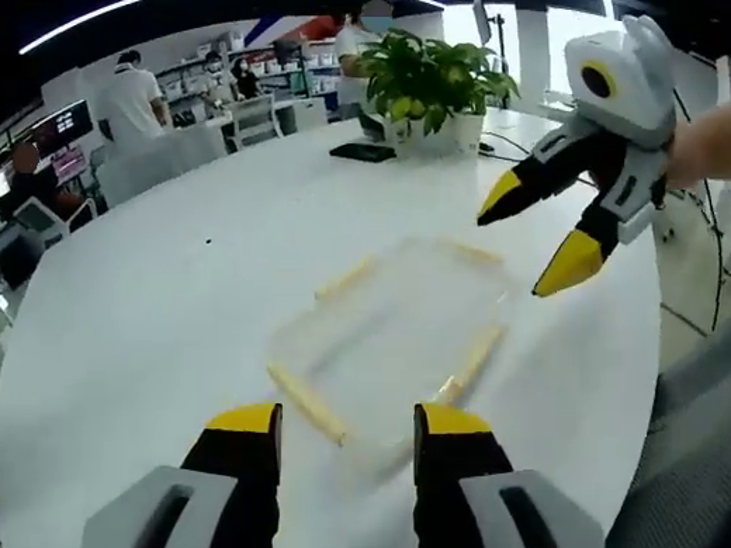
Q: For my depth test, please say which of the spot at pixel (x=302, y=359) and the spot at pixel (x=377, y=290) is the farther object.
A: The spot at pixel (x=377, y=290)
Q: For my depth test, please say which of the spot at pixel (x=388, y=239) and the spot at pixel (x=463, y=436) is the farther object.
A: The spot at pixel (x=388, y=239)
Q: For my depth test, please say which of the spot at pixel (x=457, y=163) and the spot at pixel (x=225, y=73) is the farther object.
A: The spot at pixel (x=225, y=73)
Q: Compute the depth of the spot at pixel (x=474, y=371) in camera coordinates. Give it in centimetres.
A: About 22.5 centimetres
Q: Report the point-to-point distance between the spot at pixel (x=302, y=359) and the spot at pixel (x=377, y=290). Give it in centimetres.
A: About 10.8 centimetres
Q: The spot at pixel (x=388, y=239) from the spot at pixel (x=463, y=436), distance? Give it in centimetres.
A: About 32.2 centimetres
